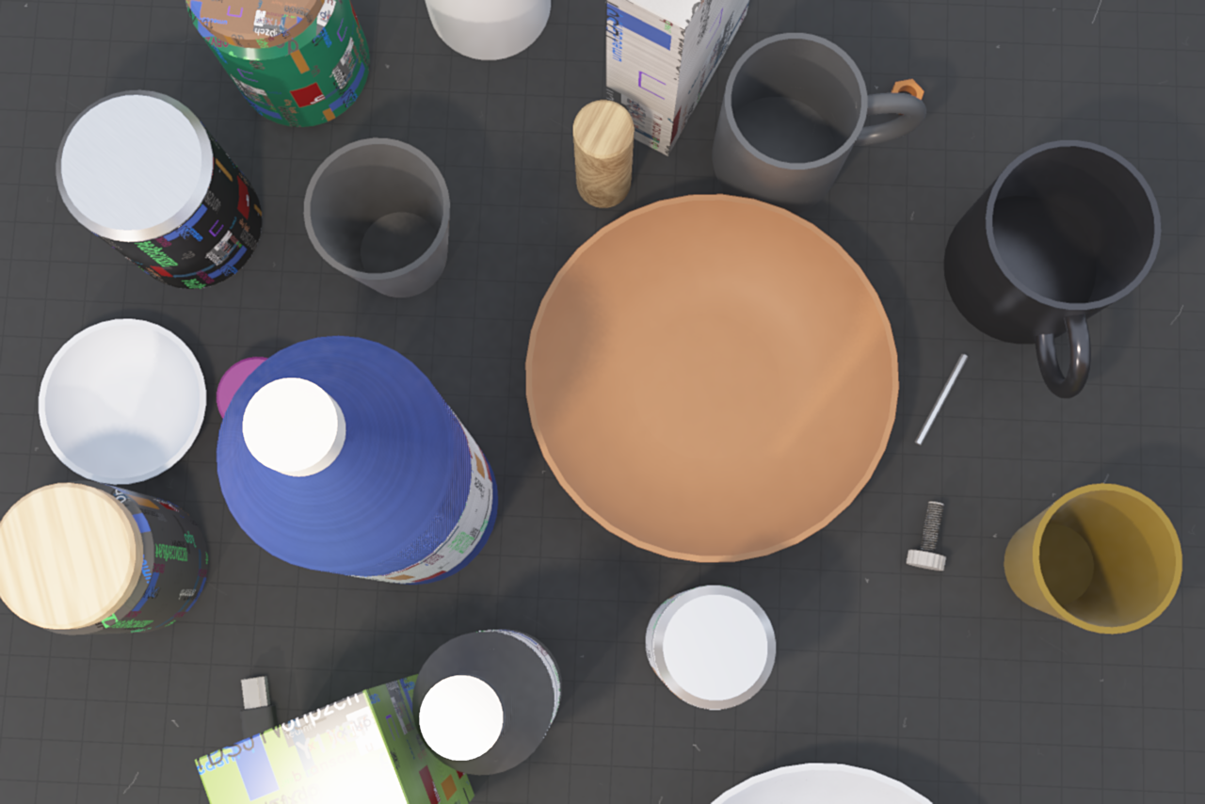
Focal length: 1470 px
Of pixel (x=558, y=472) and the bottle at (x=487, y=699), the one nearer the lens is the bottle at (x=487, y=699).
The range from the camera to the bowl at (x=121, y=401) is 30.7 inches.
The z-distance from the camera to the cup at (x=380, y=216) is 31.2 inches.
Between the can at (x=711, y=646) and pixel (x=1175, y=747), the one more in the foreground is the can at (x=711, y=646).
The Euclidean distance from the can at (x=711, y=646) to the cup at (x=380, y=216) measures 12.2 inches.
